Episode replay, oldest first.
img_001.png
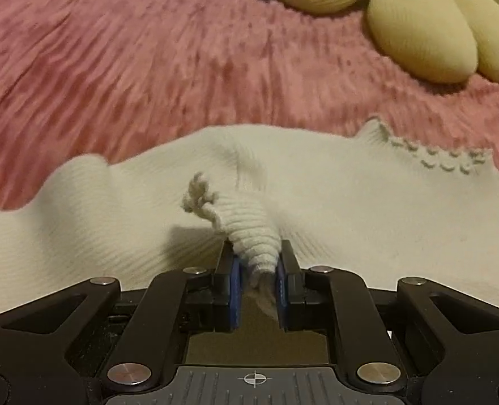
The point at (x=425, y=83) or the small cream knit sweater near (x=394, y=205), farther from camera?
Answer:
point at (x=425, y=83)
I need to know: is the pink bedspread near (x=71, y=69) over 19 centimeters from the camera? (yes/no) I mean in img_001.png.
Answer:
yes
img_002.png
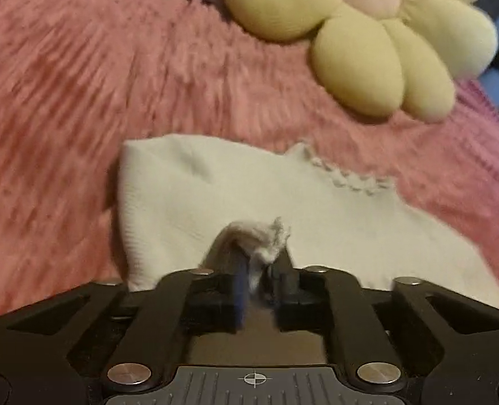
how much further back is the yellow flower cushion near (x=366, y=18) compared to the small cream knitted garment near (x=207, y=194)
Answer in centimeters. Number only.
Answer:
27.5
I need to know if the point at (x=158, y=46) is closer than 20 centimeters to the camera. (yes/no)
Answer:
no
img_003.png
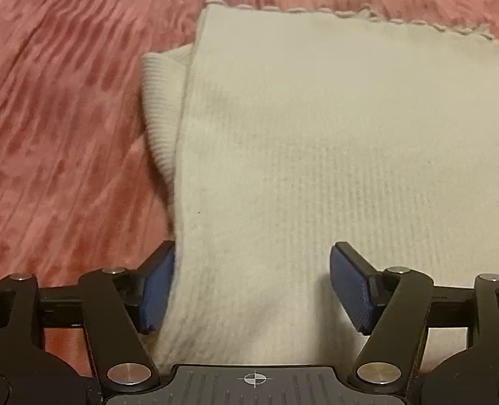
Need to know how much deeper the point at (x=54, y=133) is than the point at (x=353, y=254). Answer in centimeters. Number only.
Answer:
10.9
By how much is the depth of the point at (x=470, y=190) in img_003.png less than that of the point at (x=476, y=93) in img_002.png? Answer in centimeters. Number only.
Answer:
71.0
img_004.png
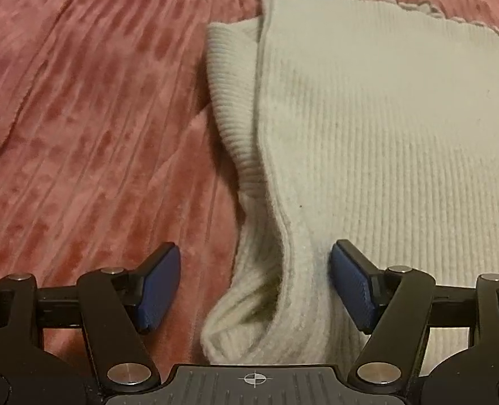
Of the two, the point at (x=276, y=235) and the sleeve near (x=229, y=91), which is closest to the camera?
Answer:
point at (x=276, y=235)
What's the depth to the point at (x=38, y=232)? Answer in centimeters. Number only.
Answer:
17.5
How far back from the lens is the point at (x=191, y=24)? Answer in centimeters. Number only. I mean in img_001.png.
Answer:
37.5
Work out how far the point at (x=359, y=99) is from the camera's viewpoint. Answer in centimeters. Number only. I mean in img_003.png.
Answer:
23.8
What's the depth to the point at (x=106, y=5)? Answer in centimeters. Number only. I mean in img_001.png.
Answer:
36.2
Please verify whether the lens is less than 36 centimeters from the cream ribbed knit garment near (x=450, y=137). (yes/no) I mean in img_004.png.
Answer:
yes
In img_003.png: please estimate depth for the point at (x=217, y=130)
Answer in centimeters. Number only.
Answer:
20.8
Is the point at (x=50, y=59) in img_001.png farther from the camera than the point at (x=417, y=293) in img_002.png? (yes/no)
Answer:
yes
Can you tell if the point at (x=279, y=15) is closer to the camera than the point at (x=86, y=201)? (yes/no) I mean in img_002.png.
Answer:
no
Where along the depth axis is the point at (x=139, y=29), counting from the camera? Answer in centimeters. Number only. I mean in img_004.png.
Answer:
25.4
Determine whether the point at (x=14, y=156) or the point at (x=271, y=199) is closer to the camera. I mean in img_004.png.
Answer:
point at (x=271, y=199)
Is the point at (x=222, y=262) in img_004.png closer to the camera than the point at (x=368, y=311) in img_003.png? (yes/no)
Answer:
no
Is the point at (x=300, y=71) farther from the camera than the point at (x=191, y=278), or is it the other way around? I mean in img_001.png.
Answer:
point at (x=300, y=71)
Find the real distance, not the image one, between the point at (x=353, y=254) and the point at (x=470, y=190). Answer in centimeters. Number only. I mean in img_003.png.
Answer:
11.3
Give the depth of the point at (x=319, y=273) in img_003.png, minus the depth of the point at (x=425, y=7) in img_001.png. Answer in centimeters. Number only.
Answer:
-27.7
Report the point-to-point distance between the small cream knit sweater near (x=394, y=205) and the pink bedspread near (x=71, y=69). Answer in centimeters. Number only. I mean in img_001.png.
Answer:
24.9
